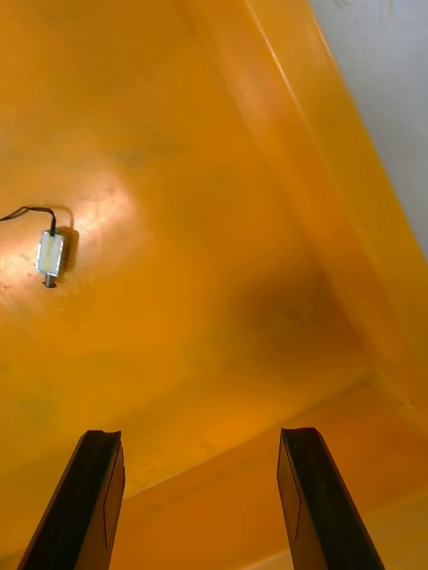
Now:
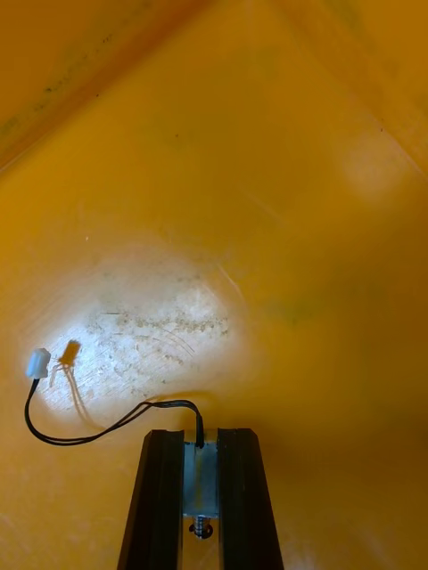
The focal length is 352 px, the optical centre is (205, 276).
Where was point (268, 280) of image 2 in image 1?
[115, 137]
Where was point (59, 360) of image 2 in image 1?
out of view
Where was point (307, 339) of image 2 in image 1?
[137, 178]
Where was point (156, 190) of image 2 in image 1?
[35, 60]
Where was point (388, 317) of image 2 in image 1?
[186, 166]
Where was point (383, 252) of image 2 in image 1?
[187, 124]
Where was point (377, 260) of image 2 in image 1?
[183, 129]
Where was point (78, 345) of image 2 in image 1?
out of view
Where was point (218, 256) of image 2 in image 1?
[82, 117]
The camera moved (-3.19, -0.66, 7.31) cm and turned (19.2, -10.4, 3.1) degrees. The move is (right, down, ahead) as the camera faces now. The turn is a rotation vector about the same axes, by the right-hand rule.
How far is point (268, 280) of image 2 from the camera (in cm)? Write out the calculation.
In image 1: (115, 137)
Lens distortion: small
Corrected for the turn = (115, 137) rotated by (-19.2, 10.4, -3.1) degrees = (181, 267)
Disparity in x = 181 - 268 = -87 px
Pixels from centre = 181 - 205 = -24 px
Depth = (focal length · move right - pixels from centre · move ahead) / disparity = (352 · (-3.19) - (-24) · 7.31) / (-87) = (-1122.88 - (-175.44)) / (-87) = -947.44 / (-87) = 10.9 cm
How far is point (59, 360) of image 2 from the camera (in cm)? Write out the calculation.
In image 1: out of view, so can't triangulate
Depth ≈ 11.9 cm
